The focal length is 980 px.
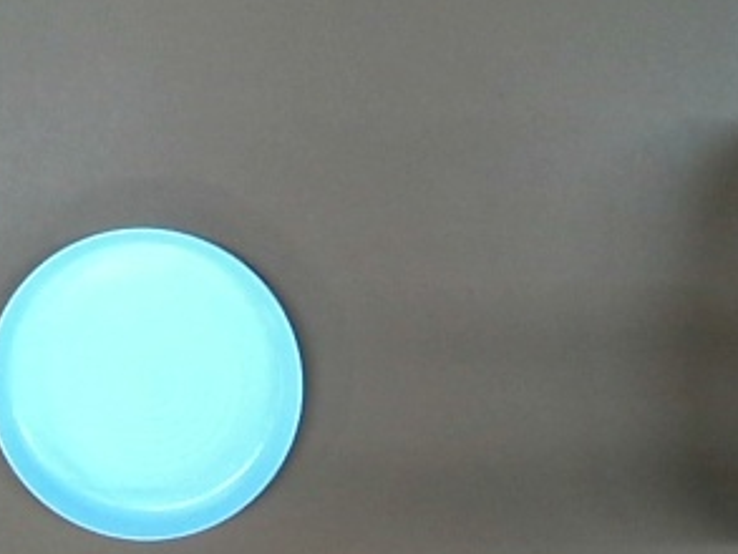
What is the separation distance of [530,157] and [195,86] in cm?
20.0

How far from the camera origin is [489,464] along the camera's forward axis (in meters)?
0.606

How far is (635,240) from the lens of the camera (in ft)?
1.998

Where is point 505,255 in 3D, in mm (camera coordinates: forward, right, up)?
(600, 79, 11)

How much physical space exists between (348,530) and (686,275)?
255 mm

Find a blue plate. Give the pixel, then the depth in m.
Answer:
[147, 384], 0.575 m

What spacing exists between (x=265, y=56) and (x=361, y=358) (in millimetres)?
185

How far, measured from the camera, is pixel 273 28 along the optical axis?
576mm

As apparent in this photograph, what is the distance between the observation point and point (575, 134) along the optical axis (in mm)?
601

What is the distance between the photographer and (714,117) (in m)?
0.610

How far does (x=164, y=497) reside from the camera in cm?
57.8

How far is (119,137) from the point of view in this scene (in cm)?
56.9

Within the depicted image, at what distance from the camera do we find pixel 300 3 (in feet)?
1.895

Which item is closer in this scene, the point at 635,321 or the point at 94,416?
the point at 94,416

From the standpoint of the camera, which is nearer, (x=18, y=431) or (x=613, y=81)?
(x=18, y=431)

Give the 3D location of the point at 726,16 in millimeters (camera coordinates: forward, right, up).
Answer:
(608, 203, 148)

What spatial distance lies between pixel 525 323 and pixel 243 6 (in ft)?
0.817
